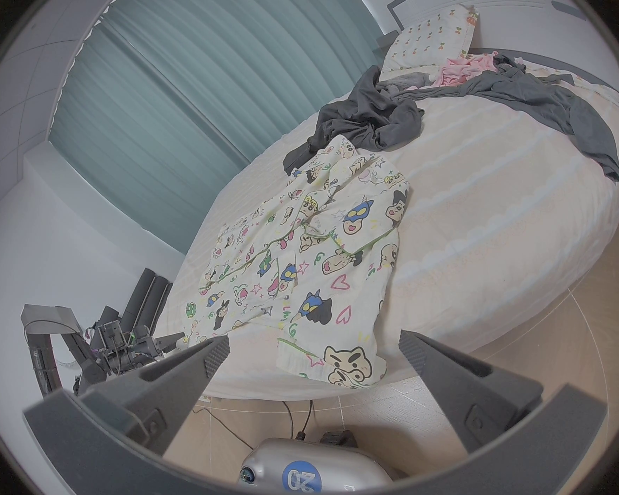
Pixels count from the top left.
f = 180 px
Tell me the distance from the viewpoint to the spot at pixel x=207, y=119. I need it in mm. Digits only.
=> 1257
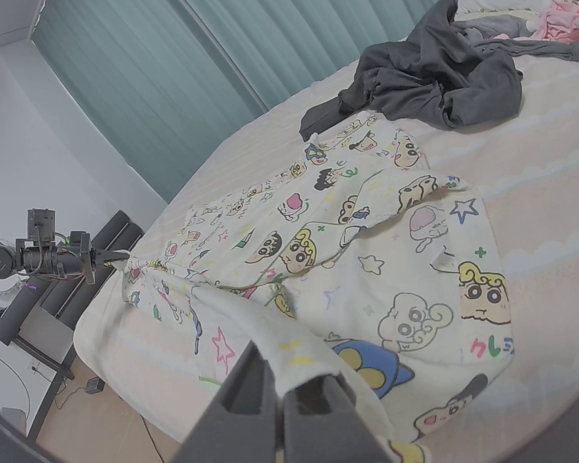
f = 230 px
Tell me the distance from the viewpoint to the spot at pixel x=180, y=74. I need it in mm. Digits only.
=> 1400
